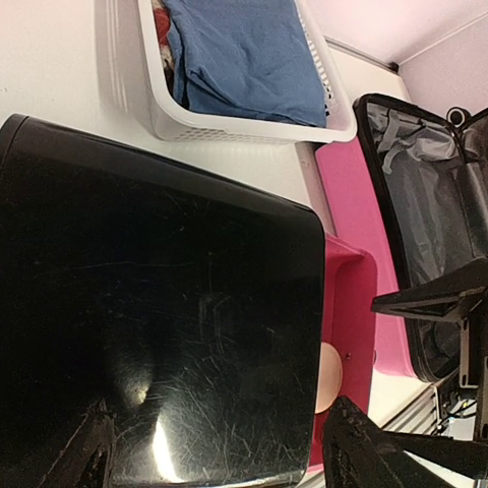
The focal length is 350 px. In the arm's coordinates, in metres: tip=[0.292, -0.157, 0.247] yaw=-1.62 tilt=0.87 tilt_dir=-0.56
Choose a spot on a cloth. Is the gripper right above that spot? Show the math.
Cloth: pixel (242, 55)
Spot straight below the gripper: (156, 391)
Error right in the image ≈ 0.117 m
Error up in the image ≈ 0.335 m
Image right, in the arm's axes = (cos(yaw), sin(yaw)) = (cos(-1.62), sin(-1.62)) = (-0.049, -0.999)
Image up, in the arm's axes = (-sin(yaw), cos(yaw)) = (0.999, -0.049)
Move = error right × image right + error up × image up = 0.117 × (-0.049, -0.999) + 0.335 × (0.999, -0.049) = (0.329, -0.133) m
Goal = tip + move = (0.292, -0.157) + (0.329, -0.133) = (0.621, -0.290) m
Distance to move = √(0.329² + (-0.133)²) = 0.355 m
Lined up (within 0.02 m)? 0.355 ≥ 0.02, so no
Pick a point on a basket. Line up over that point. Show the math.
Basket: pixel (273, 132)
Spot straight below the gripper: (156, 391)
Error right in the image ≈ 0.132 m
Error up in the image ≈ 0.212 m
Image right, in the arm's axes = (cos(yaw), sin(yaw)) = (cos(-1.62), sin(-1.62)) = (-0.049, -0.999)
Image up, in the arm's axes = (-sin(yaw), cos(yaw)) = (0.999, -0.049)
Move = error right × image right + error up × image up = 0.132 × (-0.049, -0.999) + 0.212 × (0.999, -0.049) = (0.205, -0.142) m
Goal = tip + move = (0.292, -0.157) + (0.205, -0.142) = (0.497, -0.299) m
Distance to move = √(0.205² + (-0.142)²) = 0.249 m
Lined up before the move (within 0.02 m)? 0.249 ≥ 0.02, so no
